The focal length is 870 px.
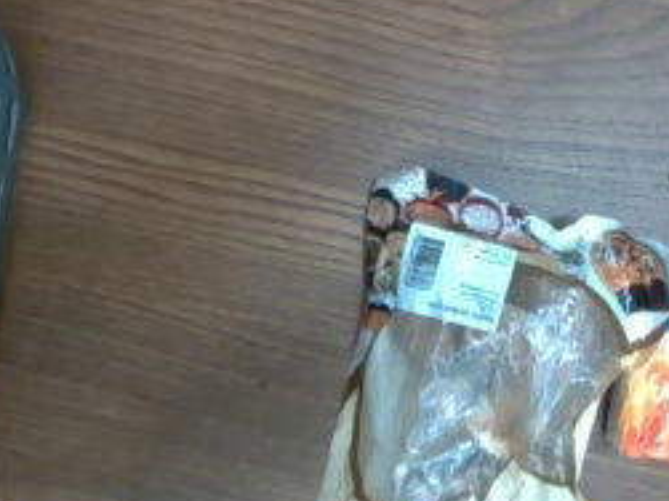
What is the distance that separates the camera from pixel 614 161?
1.316 ft

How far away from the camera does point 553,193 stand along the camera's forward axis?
40.2 cm

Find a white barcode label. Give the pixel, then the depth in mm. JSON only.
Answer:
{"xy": [449, 273], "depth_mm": 374}

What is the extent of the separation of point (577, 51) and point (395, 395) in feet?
0.60

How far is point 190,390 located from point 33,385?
70 mm

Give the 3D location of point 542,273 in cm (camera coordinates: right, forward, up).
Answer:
(9.2, 37.3, -1.0)

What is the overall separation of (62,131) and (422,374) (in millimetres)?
197

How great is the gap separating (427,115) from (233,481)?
0.19 metres

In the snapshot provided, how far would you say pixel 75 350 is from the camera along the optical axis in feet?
1.35

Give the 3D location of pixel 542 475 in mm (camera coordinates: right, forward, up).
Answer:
(91, 370, -99)

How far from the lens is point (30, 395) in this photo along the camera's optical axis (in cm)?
41.1

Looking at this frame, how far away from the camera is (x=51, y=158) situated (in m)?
0.41

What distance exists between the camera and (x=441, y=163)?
40.4 centimetres

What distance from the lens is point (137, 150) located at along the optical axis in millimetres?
410

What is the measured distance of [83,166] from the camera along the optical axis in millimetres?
411
